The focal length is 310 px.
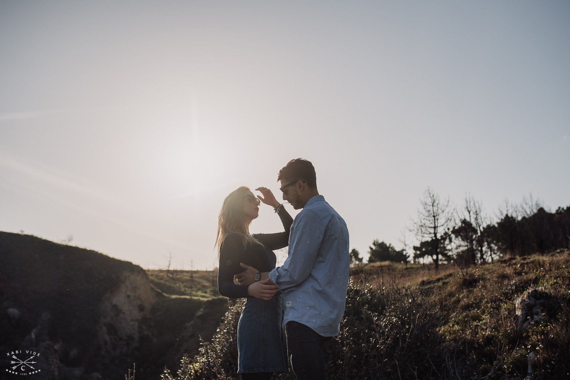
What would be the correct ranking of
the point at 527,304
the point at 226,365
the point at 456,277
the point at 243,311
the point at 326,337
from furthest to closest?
1. the point at 456,277
2. the point at 527,304
3. the point at 226,365
4. the point at 243,311
5. the point at 326,337

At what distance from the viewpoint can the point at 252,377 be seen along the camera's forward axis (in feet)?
7.12

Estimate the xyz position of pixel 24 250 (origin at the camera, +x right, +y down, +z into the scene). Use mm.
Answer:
(-17224, 3997, 20188)

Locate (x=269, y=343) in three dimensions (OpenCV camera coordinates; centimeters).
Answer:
(-11, 112, 223)

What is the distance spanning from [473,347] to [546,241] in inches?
1312

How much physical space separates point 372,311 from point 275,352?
13.4 feet

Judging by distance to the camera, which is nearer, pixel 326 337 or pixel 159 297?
pixel 326 337

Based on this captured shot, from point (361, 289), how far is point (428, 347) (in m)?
1.84

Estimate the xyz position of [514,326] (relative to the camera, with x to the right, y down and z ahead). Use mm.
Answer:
(5040, 2990, 6703)

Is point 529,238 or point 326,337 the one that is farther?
point 529,238

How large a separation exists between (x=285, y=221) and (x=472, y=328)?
661 cm

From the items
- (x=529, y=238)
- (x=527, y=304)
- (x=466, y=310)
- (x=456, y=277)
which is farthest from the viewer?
(x=529, y=238)

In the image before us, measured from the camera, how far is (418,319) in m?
5.00

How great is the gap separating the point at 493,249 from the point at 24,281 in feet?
135

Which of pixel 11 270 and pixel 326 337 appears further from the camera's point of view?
pixel 11 270

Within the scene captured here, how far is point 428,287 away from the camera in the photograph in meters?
9.59

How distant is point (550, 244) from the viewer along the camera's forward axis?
3014 cm

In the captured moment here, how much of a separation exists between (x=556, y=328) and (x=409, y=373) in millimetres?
3514

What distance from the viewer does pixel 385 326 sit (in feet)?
15.0

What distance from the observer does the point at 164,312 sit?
21953 mm

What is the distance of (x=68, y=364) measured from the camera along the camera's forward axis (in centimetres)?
1560

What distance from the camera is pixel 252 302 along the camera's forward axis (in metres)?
2.36

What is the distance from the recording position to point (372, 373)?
402cm
